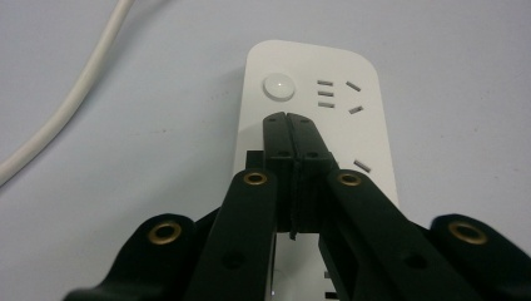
Grasp planning: width of the round button at (279, 85)? Report lengths in m.
Roughly 0.015 m.
dist the white power strip at (311, 80) to the round button at (279, 85)? Report lengths in m.
Roughly 0.017 m.
From the camera, how far is the round button at (279, 85)? Report lengths in m.
Roughly 0.127 m.
